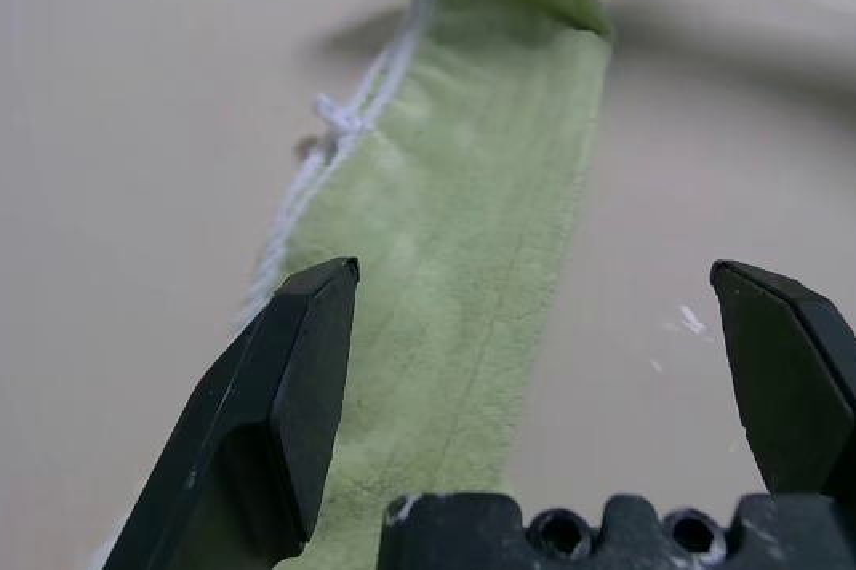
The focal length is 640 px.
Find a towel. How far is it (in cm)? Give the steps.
Pixel: (444, 178)
Edges: (283, 205), (554, 280)
Size in pixels = sqrt((554 - 283)^2 + (280 - 205)^2) = 281 px
Physical size: about 12.0 cm
Depth = focal length * physical size / size in pixels = 640 * 12.0 / 281 = 27.3 cm
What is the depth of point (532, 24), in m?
0.368
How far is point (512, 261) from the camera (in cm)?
24.7
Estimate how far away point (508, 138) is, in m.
0.297
